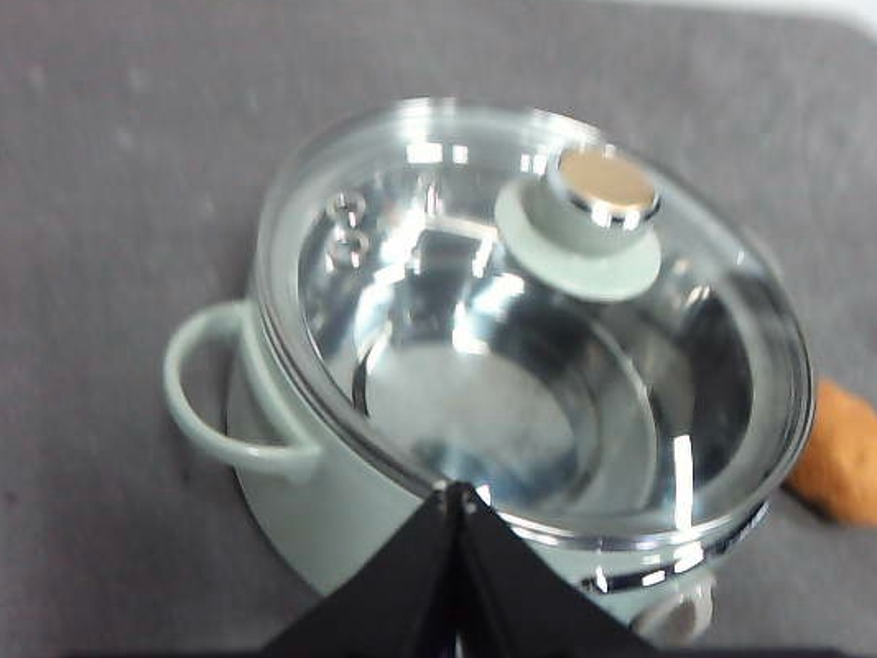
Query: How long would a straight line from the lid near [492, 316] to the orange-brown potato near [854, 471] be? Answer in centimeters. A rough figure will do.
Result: I'd say 23 centimeters.
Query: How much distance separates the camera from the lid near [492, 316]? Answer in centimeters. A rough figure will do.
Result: That's 42 centimeters.
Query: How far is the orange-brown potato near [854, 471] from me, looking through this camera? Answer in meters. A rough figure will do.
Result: About 0.44 meters.
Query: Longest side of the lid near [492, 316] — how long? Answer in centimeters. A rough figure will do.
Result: Somewhere around 23 centimeters.
